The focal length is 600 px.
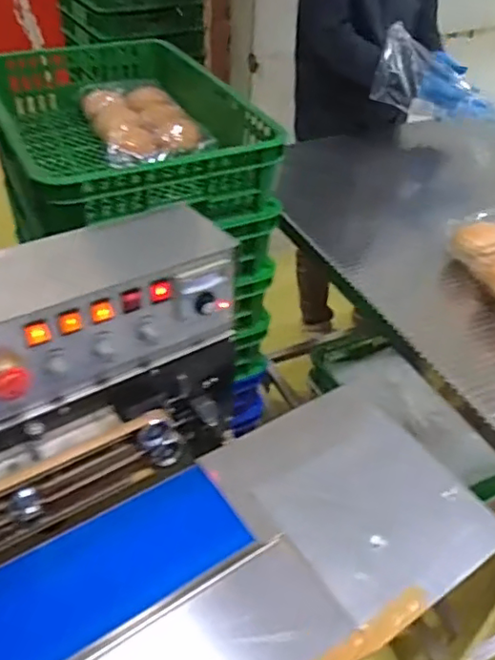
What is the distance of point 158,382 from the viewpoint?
79.2 cm

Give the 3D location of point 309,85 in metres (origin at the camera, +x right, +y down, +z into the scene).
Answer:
(0.161, -0.636, 1.559)

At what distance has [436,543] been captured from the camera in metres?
0.75

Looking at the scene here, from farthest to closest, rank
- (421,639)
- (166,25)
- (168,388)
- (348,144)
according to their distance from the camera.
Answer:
1. (166,25)
2. (348,144)
3. (421,639)
4. (168,388)

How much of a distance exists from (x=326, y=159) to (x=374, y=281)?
398mm

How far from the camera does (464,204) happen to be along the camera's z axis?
166.5cm

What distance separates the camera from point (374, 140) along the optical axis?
1.62m

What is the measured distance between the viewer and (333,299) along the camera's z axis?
219.1 cm

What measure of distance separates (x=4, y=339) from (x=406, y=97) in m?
1.09

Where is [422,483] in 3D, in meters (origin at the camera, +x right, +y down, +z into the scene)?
(0.236, 0.207, 0.816)

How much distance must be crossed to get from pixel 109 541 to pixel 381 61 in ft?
3.85

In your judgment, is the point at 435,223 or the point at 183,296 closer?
the point at 183,296

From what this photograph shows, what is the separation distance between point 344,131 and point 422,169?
0.776 ft

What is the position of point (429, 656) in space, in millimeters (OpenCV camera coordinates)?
(397, 711, 1315)

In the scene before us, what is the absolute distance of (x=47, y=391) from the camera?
69.7cm

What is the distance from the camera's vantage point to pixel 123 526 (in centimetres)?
76.3

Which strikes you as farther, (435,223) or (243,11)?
(243,11)

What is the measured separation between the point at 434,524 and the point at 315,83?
119.2 cm

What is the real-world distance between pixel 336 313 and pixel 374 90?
93.6cm

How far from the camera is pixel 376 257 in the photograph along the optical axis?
180.9 cm

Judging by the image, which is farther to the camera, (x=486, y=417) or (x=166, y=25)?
(x=166, y=25)

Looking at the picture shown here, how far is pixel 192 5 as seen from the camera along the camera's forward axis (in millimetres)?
2102

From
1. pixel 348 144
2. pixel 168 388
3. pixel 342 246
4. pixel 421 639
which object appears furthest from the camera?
pixel 342 246
